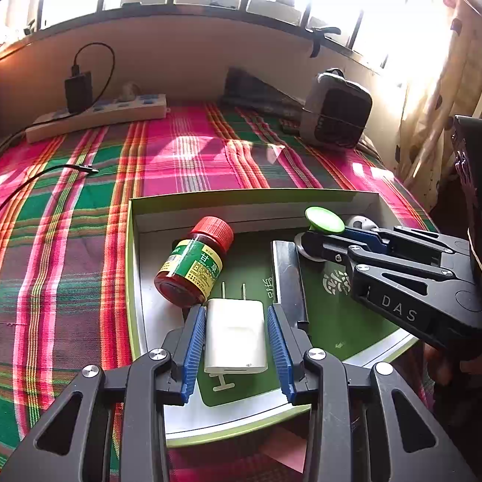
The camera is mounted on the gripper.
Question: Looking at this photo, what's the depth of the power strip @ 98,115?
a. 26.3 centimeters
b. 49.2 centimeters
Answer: a

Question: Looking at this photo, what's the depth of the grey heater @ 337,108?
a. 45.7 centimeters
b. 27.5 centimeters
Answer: b

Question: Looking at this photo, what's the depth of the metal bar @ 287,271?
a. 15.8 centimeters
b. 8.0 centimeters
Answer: a

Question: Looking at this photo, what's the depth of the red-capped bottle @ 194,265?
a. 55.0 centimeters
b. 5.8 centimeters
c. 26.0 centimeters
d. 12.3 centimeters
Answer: d

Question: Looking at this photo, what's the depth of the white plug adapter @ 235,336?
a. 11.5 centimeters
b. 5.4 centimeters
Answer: a

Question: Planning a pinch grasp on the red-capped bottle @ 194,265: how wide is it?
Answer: 3.1 centimeters.

